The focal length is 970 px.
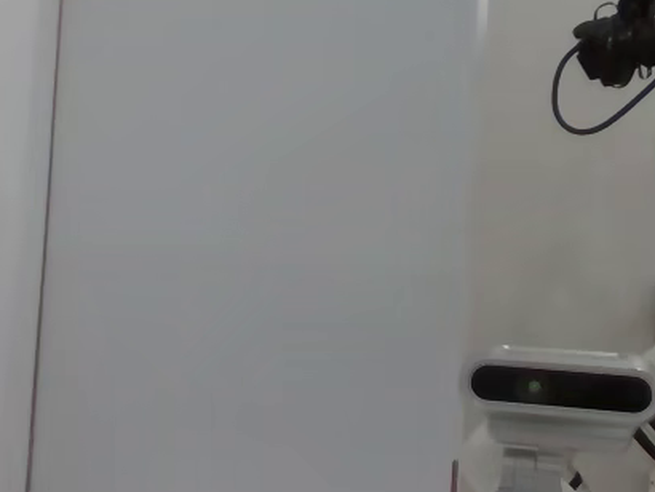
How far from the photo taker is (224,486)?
32.70 inches

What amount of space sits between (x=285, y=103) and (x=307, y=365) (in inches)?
8.81

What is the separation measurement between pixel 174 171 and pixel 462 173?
24.7 centimetres

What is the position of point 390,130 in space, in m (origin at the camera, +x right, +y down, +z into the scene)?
(0.053, -0.097, 0.816)

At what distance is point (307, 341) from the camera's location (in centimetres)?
82.1

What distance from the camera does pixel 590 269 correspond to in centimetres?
155.4

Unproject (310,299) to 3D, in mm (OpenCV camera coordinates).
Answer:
(-14, 45, 822)

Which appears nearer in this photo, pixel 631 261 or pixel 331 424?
pixel 331 424

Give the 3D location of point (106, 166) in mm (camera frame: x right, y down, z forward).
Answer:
(-192, -69, 860)

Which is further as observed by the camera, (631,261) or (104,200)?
(631,261)

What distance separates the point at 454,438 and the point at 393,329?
10.2 cm

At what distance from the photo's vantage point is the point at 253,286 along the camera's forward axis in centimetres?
83.3

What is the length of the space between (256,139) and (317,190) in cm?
6.9

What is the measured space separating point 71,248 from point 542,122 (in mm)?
940

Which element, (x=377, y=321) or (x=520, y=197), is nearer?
(x=377, y=321)

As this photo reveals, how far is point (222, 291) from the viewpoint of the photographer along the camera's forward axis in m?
0.837

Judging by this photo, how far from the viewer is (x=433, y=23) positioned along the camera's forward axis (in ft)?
2.672

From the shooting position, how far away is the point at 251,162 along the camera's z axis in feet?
2.746

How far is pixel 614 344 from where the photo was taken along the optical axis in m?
1.542

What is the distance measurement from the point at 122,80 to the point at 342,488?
0.398 meters

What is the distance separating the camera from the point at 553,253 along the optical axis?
1563 millimetres
